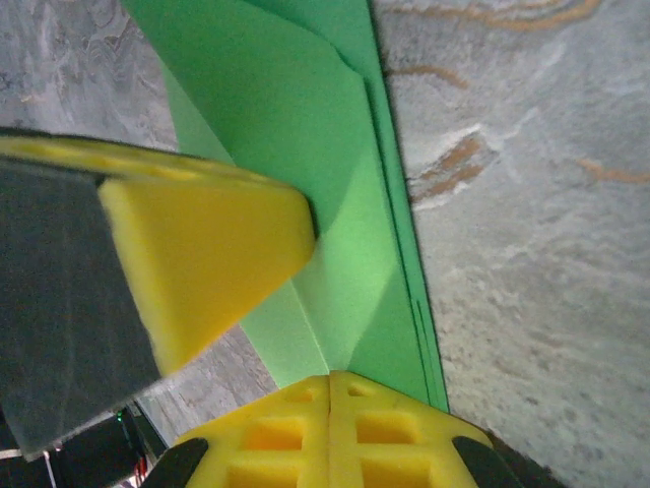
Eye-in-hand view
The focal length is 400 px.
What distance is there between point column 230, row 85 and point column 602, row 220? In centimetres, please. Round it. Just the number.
9
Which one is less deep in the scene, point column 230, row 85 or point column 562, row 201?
point column 562, row 201
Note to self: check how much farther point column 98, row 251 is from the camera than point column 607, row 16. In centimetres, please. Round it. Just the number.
2
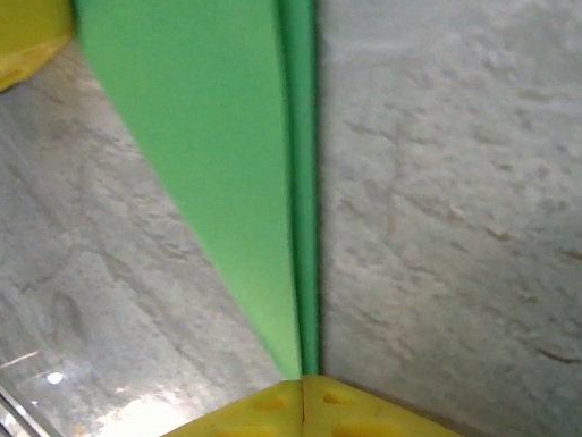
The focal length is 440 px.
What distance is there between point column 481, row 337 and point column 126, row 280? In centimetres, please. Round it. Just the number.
11
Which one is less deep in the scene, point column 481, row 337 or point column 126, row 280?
point column 481, row 337
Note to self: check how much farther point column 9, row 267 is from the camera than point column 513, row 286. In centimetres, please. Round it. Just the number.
14
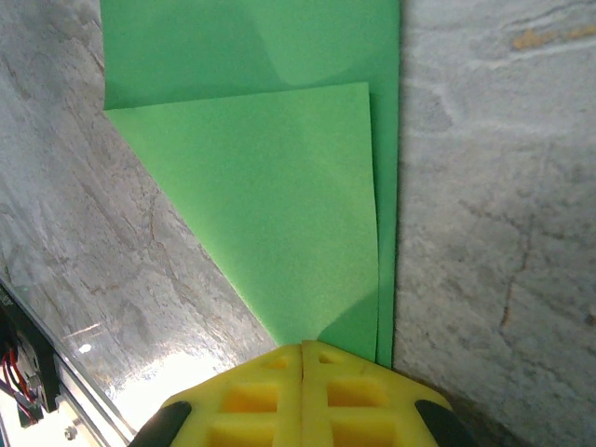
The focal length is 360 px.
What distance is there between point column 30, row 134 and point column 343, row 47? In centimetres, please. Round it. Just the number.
20
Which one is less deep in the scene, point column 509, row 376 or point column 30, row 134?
point column 509, row 376
